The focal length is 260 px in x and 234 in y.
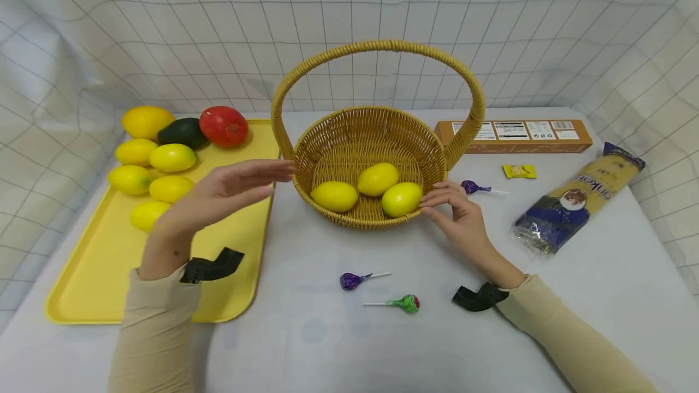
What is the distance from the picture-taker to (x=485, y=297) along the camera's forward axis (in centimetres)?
35.6

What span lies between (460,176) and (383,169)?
15.4 cm

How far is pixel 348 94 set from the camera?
1.803ft

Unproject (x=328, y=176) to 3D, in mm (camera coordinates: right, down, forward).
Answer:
(-59, -42, 488)

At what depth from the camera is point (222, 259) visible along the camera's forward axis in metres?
0.31

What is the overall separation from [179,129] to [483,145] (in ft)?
1.91

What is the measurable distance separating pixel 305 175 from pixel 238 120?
17.4cm

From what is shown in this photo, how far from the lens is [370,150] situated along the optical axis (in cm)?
51.6

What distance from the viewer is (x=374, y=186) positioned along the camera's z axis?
444 millimetres

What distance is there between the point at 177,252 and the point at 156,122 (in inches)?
14.11

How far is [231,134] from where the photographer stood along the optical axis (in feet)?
1.60

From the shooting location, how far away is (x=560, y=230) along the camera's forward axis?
40.5 cm

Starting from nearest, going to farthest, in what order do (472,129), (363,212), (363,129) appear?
1. (472,129)
2. (363,212)
3. (363,129)

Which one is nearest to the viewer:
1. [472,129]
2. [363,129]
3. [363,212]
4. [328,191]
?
[472,129]

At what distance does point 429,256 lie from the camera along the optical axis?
418 mm

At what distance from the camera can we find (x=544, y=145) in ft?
1.64

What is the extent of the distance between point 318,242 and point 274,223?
0.281ft

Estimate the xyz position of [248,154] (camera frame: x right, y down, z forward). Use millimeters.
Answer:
(-228, -95, 529)

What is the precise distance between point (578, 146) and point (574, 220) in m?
0.19

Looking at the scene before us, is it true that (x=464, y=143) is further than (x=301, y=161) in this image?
No

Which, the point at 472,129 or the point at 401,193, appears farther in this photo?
the point at 401,193

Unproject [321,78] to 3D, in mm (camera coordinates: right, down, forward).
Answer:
(-77, -257, 511)
